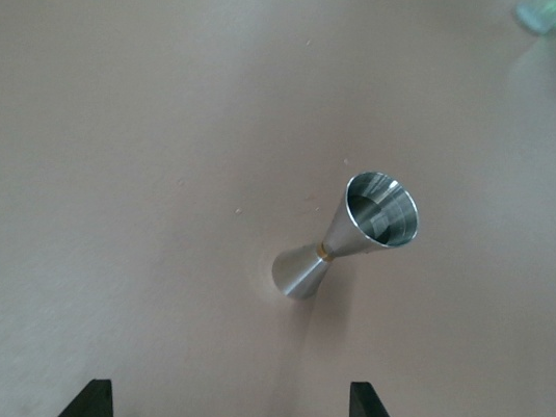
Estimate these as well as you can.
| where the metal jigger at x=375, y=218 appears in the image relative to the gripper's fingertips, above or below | above |
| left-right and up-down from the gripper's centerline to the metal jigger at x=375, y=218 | right by 8.2 centimetres; up by 6.5 centimetres |
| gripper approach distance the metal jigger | 8.8 centimetres |
